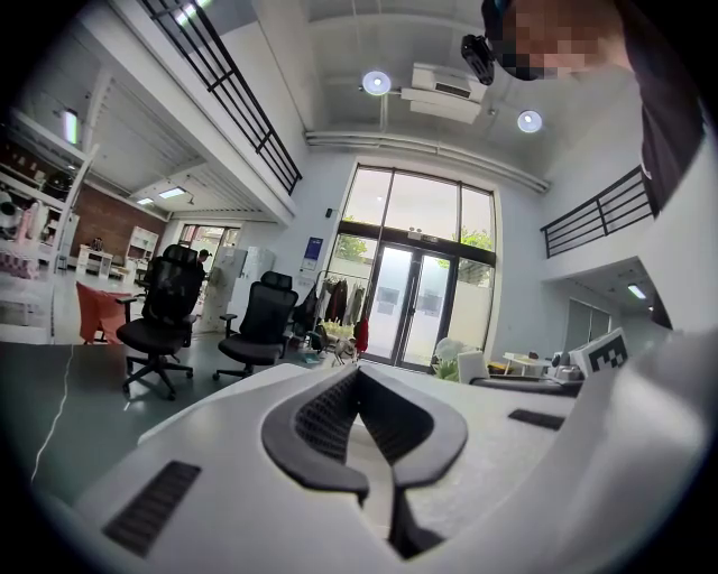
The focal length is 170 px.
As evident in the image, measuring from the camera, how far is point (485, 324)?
10.081ft

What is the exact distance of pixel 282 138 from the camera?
2.643 m

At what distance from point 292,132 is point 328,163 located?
113.1 cm

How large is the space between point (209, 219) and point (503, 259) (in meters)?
7.495

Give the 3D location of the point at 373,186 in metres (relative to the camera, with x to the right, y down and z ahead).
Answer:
(0.362, -2.386, 3.764)

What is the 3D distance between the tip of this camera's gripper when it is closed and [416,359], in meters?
3.559

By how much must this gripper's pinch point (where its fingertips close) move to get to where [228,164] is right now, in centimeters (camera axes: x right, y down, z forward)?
(-171.8, -164.5, 150.6)

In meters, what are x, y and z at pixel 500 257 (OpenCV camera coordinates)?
(3.100, -0.595, 3.013)

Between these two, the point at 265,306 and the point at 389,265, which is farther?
the point at 389,265

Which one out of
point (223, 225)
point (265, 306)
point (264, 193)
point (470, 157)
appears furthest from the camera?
point (223, 225)

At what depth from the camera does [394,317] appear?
3.287m

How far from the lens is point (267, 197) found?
2599mm

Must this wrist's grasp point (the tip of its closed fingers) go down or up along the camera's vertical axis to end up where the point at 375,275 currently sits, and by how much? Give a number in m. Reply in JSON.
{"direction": "up", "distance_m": 0.246}

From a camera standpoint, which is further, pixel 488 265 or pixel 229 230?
pixel 229 230

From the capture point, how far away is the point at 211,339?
2224 mm

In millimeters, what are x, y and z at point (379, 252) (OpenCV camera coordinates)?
(454, -671, 3495)

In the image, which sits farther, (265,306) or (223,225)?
(223,225)

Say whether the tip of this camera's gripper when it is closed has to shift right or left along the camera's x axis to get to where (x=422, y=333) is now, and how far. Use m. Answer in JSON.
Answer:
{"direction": "right", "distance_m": 1.281}

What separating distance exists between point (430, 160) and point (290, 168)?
11.001 feet

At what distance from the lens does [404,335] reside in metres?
3.216

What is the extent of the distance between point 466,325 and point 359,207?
348.4cm

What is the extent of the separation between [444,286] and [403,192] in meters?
2.399

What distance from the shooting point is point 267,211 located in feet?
9.431

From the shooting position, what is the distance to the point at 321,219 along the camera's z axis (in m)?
3.422

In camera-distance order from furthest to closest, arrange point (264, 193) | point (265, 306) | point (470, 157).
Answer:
point (470, 157), point (264, 193), point (265, 306)

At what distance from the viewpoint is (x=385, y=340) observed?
3.236 meters

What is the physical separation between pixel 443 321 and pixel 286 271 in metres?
3.355
